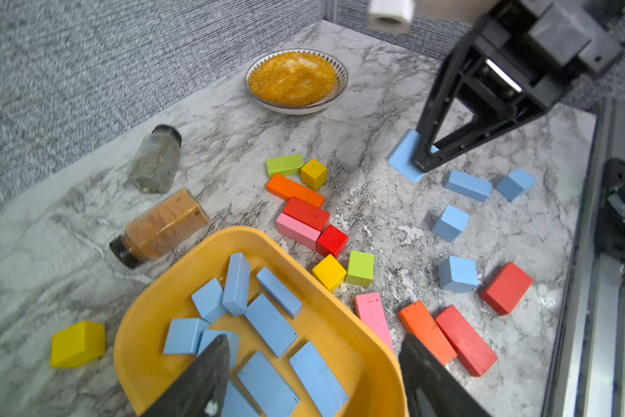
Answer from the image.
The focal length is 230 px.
Q1. If the robot finishes with the long blue block at [265, 384] and moves on to the red block at [478, 358], is its sideways motion in the image to the right or left?
A1. Right

Q2. If the red block at [478, 358] were nudged slightly to the right from the camera's view, would the red block at [478, 358] and the long blue block at [265, 384] end up closer together or further apart?
A2. Further apart

